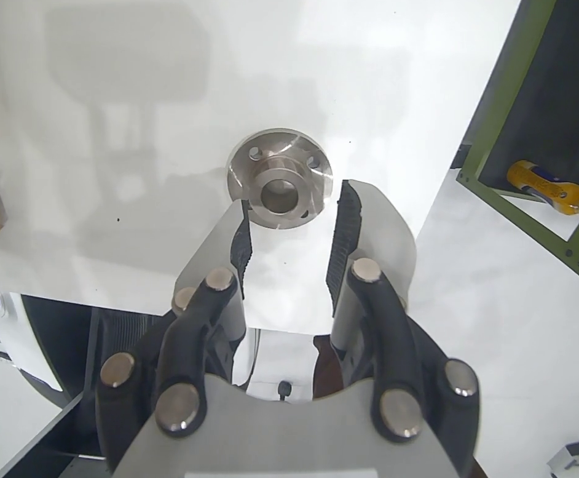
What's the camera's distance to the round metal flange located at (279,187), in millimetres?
151 millimetres.
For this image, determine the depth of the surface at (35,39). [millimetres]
122 millimetres.
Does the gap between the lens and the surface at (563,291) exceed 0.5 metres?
Yes.
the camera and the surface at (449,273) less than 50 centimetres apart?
No.
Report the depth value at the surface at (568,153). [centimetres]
63.3 centimetres.
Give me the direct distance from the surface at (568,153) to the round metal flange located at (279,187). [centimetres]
84.3 centimetres.
